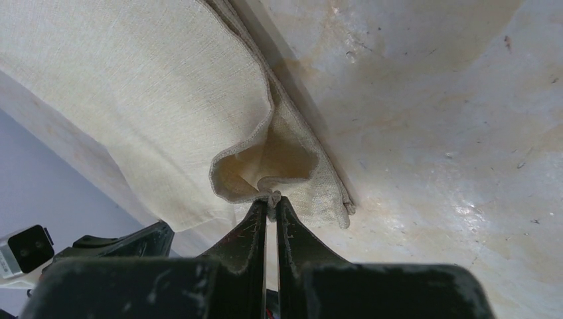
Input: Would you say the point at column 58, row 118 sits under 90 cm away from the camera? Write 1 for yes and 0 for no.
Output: 1
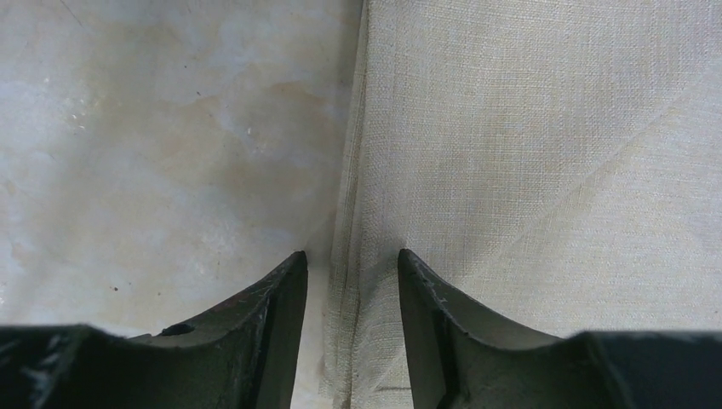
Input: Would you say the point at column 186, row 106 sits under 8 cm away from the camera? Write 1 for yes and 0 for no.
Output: 0
